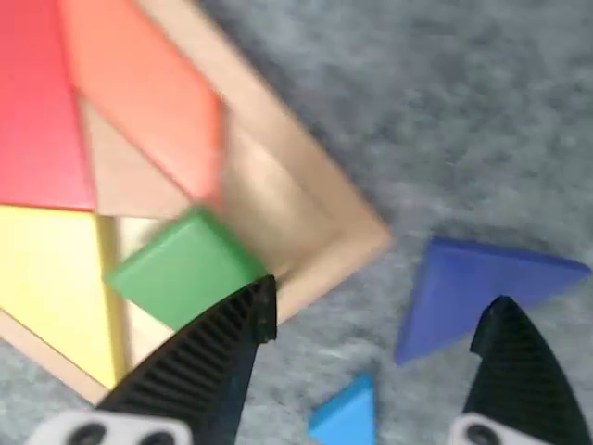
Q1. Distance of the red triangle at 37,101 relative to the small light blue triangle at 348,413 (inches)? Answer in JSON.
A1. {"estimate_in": 5.3}

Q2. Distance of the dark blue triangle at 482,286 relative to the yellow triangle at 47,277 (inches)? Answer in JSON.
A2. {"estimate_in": 5.2}

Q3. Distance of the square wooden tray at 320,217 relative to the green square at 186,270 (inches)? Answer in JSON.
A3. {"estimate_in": 1.6}

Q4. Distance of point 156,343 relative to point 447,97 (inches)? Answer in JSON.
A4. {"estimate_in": 4.8}

